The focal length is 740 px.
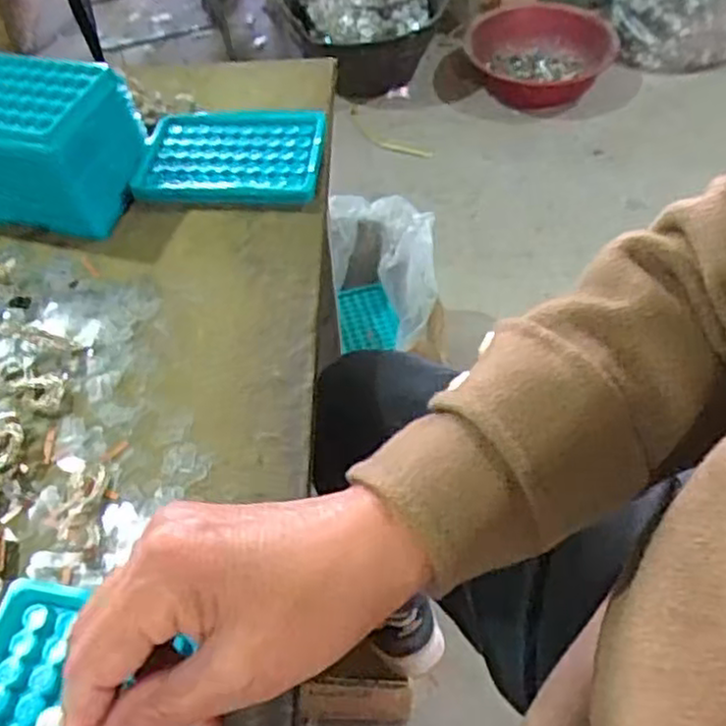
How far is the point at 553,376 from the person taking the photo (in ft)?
0.925

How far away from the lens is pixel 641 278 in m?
0.307

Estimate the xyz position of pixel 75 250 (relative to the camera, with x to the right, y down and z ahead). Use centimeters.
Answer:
(-19.6, -7.7, 50.3)

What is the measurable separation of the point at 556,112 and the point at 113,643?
1.750 meters

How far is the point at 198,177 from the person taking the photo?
0.533m

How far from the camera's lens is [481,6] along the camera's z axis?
207.1cm

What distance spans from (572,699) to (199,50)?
6.596ft

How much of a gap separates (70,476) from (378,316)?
0.766 m

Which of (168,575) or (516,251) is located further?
(516,251)

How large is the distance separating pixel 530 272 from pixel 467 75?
66.5 centimetres

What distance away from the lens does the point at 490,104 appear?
178.1 centimetres

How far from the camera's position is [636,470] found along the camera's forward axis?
0.296 meters

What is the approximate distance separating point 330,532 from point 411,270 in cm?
80.0

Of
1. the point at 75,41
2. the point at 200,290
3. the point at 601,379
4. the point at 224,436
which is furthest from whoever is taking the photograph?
the point at 75,41

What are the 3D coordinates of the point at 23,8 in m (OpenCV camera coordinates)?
(-0.870, -0.908, 1.889)

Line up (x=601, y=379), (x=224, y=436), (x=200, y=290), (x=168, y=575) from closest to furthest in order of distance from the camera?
(x=168, y=575), (x=601, y=379), (x=224, y=436), (x=200, y=290)

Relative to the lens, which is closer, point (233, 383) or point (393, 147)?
point (233, 383)

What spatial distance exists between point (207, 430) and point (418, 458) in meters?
0.174

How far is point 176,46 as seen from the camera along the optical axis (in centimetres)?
195.7

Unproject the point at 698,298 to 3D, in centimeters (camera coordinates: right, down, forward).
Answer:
(13.4, -2.6, 29.7)

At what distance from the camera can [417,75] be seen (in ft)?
6.091

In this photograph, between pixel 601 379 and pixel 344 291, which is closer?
pixel 601 379

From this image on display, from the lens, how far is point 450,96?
6.055 ft
